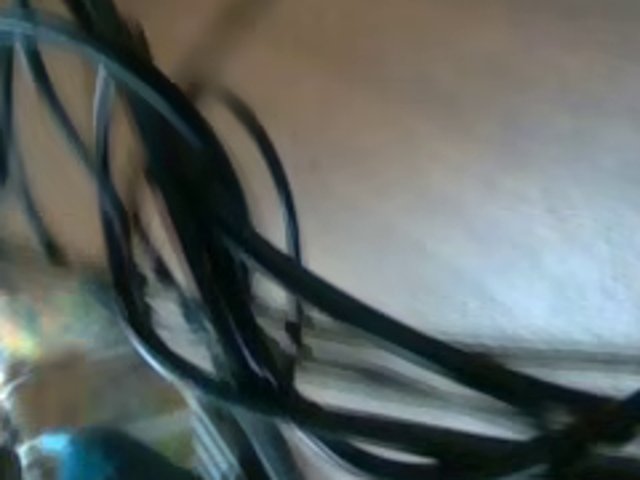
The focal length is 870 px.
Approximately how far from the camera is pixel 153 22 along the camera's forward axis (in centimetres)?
60.8

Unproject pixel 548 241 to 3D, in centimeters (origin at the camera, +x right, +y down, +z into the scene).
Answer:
(7.2, 0.0, 28.6)

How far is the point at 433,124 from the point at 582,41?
8.4 cm

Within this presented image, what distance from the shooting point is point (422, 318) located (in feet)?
1.191

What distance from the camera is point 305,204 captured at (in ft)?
1.449

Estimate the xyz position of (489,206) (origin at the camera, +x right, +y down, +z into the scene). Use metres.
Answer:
(0.058, -0.012, 0.309)

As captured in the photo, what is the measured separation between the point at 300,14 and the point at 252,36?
59 mm

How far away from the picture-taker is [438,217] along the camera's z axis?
338mm

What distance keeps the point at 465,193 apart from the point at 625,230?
0.247 feet

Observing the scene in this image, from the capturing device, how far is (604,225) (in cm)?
26.1

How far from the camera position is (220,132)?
535mm

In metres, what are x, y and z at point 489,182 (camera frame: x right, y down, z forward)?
(0.058, -0.020, 0.306)

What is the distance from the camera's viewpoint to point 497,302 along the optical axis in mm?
316

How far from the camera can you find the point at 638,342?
26.0 cm

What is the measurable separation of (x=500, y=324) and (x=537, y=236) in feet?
0.140

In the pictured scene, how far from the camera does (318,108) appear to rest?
16.07 inches
